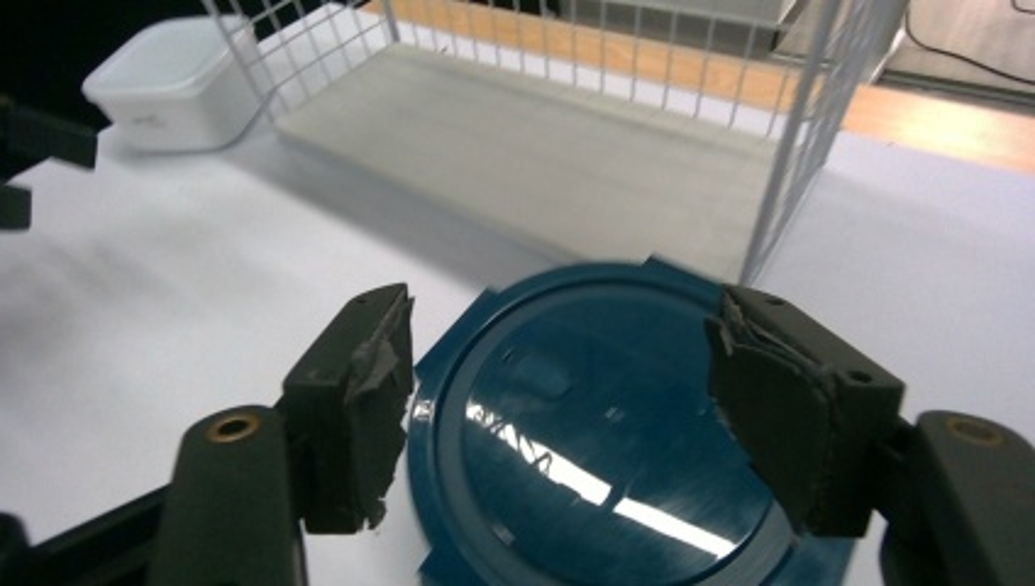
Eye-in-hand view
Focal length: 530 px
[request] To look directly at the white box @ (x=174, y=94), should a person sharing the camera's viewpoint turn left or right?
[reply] Left
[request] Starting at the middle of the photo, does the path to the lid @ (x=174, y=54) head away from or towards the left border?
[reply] Towards
